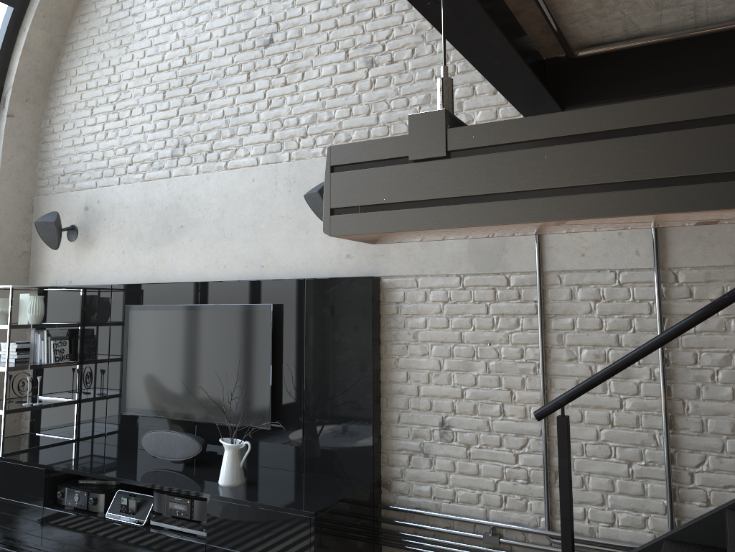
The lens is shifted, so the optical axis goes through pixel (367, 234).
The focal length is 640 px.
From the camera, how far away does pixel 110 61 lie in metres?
5.20

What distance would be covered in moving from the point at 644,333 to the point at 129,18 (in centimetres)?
447

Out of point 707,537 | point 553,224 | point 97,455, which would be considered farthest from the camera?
point 97,455

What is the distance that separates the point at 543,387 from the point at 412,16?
2.30 m

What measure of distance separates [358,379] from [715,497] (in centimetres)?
187

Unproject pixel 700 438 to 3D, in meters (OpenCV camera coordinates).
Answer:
(1.54, 0.94, 2.94)

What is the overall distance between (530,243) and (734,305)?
39.0 inches

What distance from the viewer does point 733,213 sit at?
629 mm

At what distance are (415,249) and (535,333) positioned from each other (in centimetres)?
84

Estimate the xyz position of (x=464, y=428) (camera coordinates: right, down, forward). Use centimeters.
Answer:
(53, 106, 349)

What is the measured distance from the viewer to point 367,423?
3.66 metres

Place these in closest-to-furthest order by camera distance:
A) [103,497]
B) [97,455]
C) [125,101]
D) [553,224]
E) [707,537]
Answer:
[553,224] < [707,537] < [103,497] < [97,455] < [125,101]

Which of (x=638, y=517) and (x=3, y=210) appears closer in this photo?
(x=638, y=517)

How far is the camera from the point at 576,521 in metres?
3.17

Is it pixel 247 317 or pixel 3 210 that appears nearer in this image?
pixel 247 317

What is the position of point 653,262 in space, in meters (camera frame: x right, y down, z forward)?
(1.39, 0.14, 3.08)

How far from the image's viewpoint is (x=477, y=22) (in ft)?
5.31

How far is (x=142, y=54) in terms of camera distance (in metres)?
5.03

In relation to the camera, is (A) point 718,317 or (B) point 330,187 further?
(A) point 718,317

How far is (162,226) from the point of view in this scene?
4.73 metres

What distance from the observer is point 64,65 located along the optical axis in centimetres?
550

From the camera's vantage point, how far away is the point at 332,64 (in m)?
4.15

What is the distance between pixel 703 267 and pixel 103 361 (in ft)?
13.3
